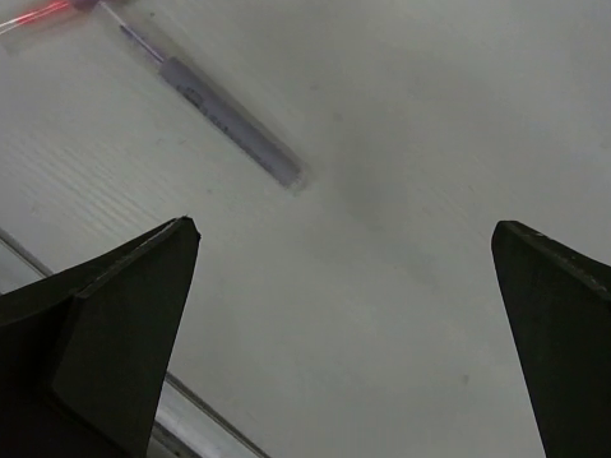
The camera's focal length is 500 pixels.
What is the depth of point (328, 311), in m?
0.238
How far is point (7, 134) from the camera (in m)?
0.228
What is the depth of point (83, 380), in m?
0.088
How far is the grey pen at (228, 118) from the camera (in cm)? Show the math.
True span ~ 12.3 cm
Endpoints: (98, 3), (302, 183)
Apparent span = sqrt((302 - 98)**2 + (183 - 3)**2) = 272 px
Distance = focal length * true span / apparent span = 500 * 12.3 / 272 = 22.6 cm
